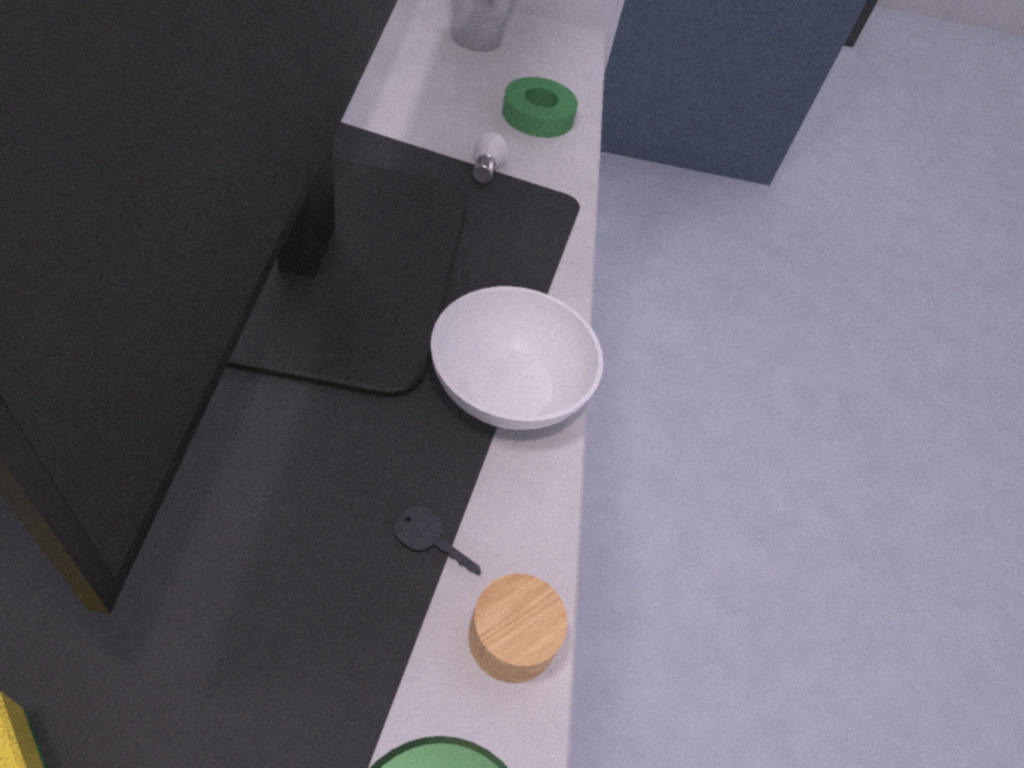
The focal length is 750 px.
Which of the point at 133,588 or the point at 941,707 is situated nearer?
the point at 133,588

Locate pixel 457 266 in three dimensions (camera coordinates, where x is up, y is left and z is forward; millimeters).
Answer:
(89, 41, 568)

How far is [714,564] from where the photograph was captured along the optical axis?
1.204 meters

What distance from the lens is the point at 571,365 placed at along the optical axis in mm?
507

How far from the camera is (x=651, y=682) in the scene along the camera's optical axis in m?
1.073

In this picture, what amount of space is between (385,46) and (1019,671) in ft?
4.201

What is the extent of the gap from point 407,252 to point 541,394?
0.497ft

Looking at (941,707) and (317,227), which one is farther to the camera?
(941,707)

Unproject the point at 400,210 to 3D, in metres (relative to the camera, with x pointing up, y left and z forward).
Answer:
(0.134, 0.086, 0.581)

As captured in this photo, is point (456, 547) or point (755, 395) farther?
point (755, 395)

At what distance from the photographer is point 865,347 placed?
5.159 ft

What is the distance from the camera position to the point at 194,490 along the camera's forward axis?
1.392 ft

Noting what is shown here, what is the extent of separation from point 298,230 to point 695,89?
4.731ft

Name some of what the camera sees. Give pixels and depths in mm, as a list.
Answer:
- cylinder (517, 628): 377 mm

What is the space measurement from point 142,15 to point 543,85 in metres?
0.542

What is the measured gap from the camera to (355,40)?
46.6cm

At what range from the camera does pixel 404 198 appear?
1.937 ft

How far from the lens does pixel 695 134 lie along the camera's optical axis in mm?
1784
